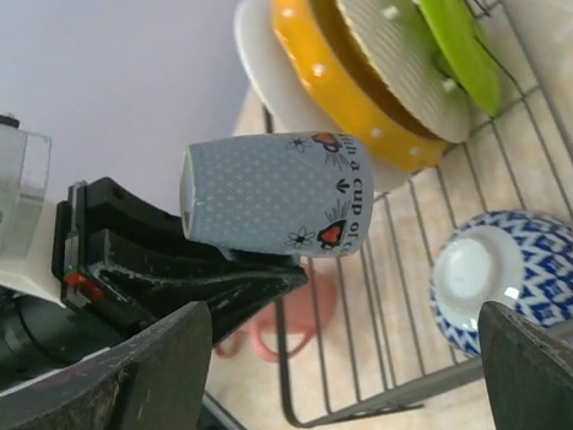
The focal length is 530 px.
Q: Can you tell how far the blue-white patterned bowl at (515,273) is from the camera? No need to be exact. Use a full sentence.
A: The distance between the camera and the blue-white patterned bowl at (515,273) comes out to 304 mm.
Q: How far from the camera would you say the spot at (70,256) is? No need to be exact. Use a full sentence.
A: The spot at (70,256) appears at a camera distance of 260 mm.
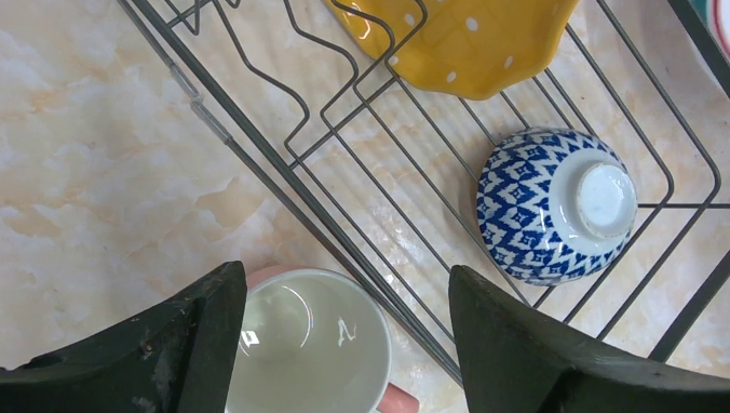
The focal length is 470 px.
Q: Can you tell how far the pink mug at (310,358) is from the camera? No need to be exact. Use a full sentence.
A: The distance between the camera and the pink mug at (310,358) comes out to 279 mm.
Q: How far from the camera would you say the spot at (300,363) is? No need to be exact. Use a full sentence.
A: The spot at (300,363) appears at a camera distance of 277 mm.
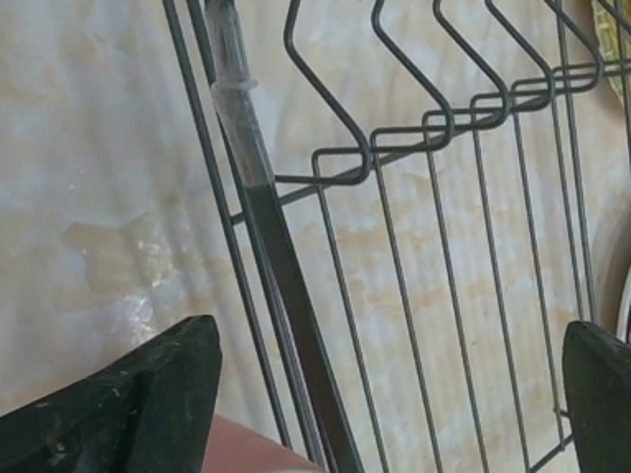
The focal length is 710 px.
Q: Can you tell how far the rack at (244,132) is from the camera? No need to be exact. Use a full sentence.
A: The distance between the camera and the rack at (244,132) comes out to 156 mm.
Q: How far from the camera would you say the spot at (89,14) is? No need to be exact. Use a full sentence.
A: The spot at (89,14) appears at a camera distance of 239 mm.
